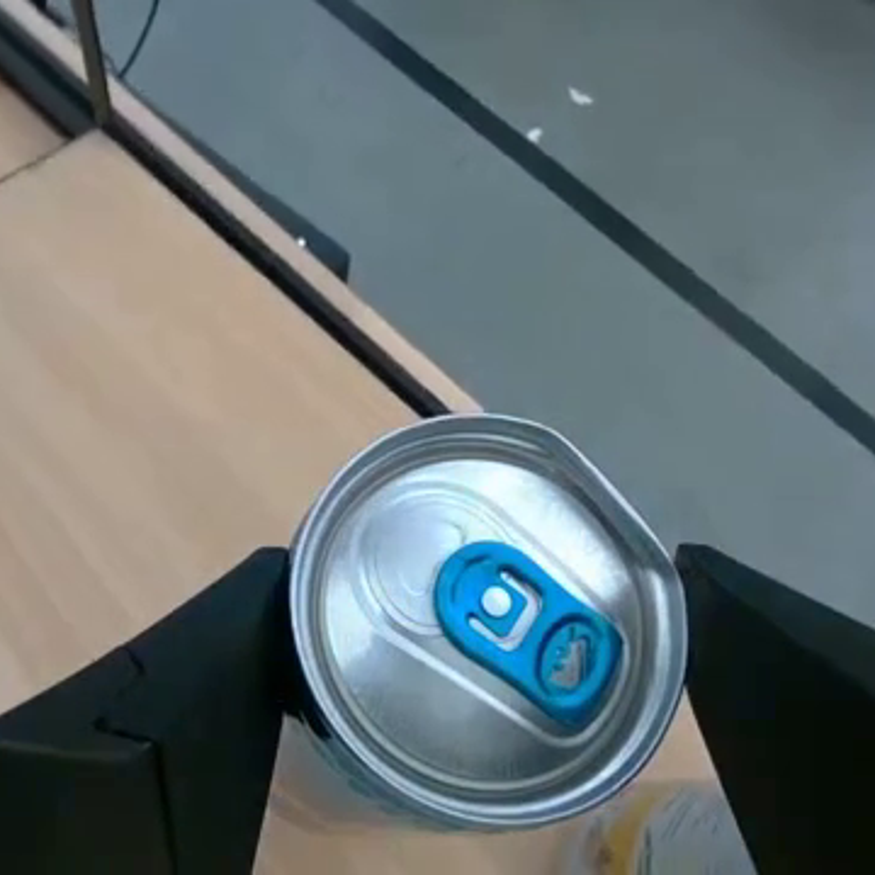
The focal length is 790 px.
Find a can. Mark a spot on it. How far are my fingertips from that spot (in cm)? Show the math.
Where the fingertips would meet: pixel (496, 577), depth ≈ 10.9 cm
Can: pixel (487, 594), depth ≈ 10.5 cm
Forward = object depth - fingertip depth = 10.5 - 10.9 = -0.4 cm
Right of the fingertips ≈ -0.2 cm
Down from the fingertips ≈ 0.2 cm
Straight-line distance = √(forward² + right² + down²) = √((-0.4)² + (-0.2)² + 0.2²) = 0.5 cm
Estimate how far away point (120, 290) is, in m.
0.276
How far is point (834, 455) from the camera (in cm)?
143.6
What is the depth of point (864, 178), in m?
1.784
